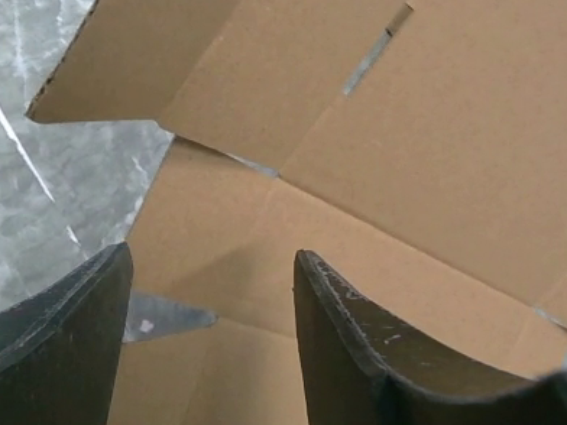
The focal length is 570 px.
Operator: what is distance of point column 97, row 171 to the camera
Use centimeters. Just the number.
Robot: 28.7
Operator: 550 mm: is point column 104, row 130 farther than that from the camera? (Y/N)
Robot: N
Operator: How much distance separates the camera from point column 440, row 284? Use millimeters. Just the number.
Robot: 229
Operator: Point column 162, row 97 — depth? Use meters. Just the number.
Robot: 0.133
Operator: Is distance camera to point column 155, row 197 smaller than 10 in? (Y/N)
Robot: Y
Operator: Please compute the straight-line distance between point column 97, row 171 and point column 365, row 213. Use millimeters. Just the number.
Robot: 156
